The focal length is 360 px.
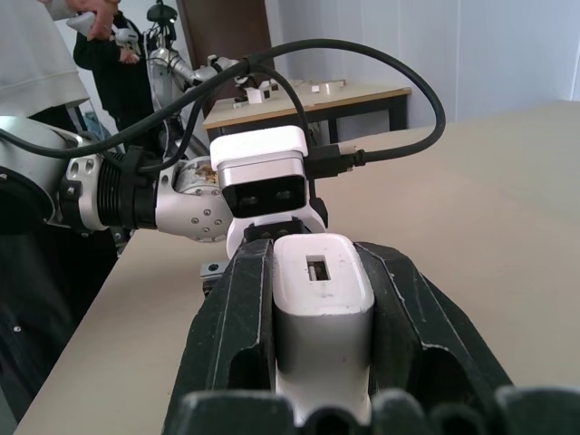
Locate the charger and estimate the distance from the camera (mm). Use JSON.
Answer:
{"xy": [322, 308], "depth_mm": 72}

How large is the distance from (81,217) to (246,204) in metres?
0.14

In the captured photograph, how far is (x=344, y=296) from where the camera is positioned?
0.07m

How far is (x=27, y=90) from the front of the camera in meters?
0.81

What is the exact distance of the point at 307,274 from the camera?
82 mm

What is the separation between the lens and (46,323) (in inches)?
34.77

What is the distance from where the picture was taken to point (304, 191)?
0.624ft

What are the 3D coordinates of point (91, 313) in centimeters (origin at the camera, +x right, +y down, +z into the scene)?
(-15.7, 7.9, 28.8)

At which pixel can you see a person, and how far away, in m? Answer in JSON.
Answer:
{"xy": [36, 53], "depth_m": 0.820}

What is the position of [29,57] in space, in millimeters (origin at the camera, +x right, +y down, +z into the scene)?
(-582, -363, 807)

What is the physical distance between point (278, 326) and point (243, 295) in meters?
0.01

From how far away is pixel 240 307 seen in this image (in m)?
0.06

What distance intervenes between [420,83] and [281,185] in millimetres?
125

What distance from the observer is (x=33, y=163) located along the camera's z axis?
9.31 inches

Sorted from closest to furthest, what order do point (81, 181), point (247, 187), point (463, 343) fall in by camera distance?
point (463, 343)
point (247, 187)
point (81, 181)

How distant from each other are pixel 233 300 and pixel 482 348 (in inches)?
1.75

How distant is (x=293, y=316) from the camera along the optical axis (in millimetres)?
72

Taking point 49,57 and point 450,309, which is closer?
point 450,309

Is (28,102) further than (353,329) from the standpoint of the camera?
Yes
